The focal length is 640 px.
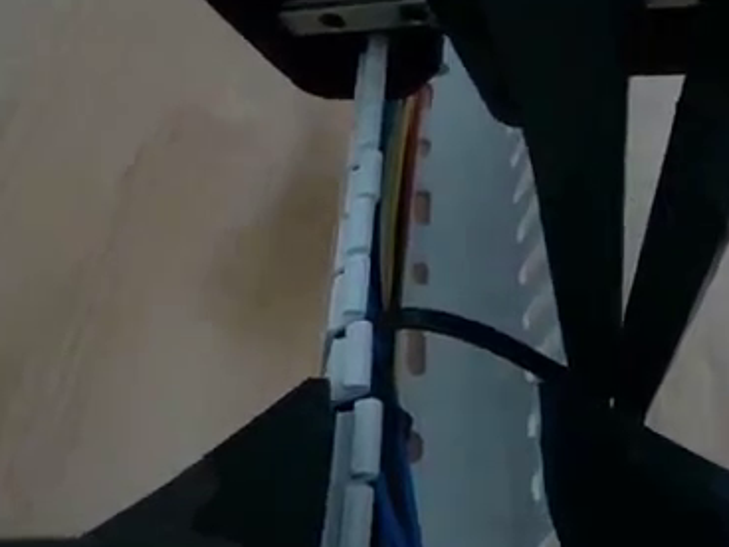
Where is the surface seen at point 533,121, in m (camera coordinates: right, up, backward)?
(0.029, 0.026, -0.110)

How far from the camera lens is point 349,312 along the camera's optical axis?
0.356 feet

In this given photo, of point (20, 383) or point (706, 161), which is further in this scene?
point (20, 383)

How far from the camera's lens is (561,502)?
0.092m

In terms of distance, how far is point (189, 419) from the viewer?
0.144m

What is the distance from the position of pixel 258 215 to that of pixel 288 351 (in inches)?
1.61

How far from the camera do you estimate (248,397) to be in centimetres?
15.0

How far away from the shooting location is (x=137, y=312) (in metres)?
0.154

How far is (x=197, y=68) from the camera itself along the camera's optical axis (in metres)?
0.197

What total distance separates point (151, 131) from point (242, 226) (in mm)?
39

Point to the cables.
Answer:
(397, 516)

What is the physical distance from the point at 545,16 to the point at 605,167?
0.027m

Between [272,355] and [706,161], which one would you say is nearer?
[706,161]

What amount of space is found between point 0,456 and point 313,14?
116mm

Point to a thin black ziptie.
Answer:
(480, 341)

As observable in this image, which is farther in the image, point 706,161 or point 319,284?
point 319,284

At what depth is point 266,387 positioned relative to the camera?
15.2 centimetres

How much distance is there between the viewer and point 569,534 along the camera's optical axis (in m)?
0.089

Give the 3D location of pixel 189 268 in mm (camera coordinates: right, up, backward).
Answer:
(-44, 1, -162)
